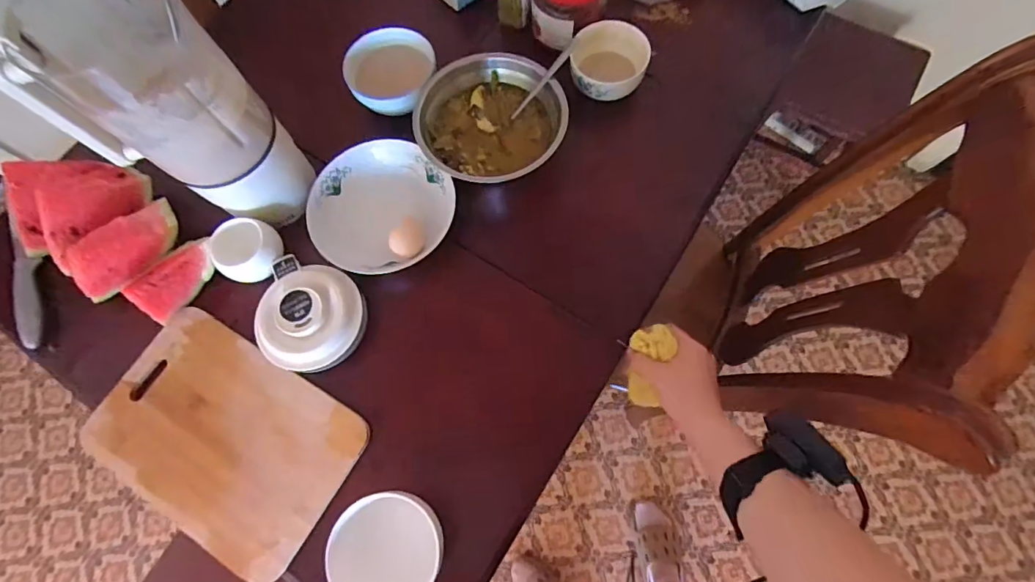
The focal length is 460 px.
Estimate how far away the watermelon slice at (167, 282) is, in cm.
57.9
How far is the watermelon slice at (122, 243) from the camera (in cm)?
56.7
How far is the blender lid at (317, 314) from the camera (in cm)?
55.4
